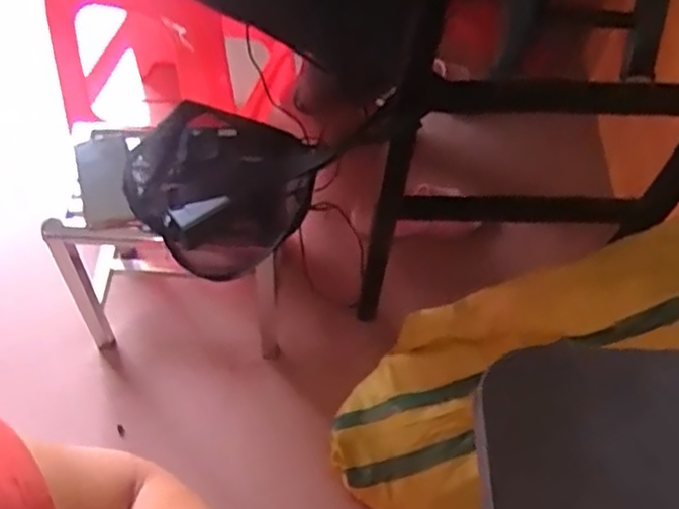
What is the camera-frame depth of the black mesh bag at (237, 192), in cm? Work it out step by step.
Edges: (127, 162), (304, 219)
Physical size parallel to the image plane ≈ 24.9 cm
Size in pixels = √((304 - 127)² + (219 - 162)²) = 186 px
Focal length ≈ 700 px
Distance from the camera = focal length × physical size / size in pixels = 700 × 24.9 / 186 = 93.7 cm
